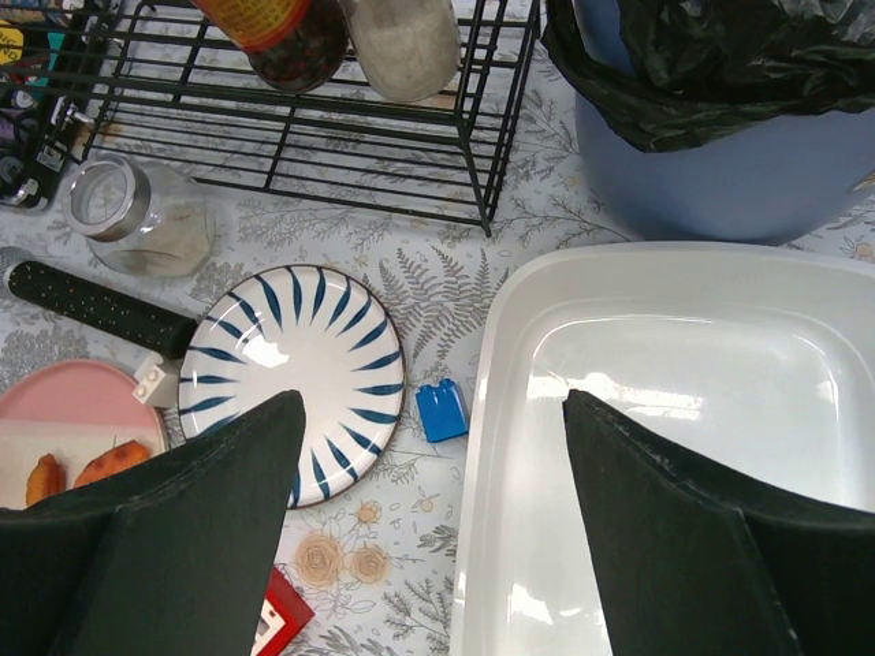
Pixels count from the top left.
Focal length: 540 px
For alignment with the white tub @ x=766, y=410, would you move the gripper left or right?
right

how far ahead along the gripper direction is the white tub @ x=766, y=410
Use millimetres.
124

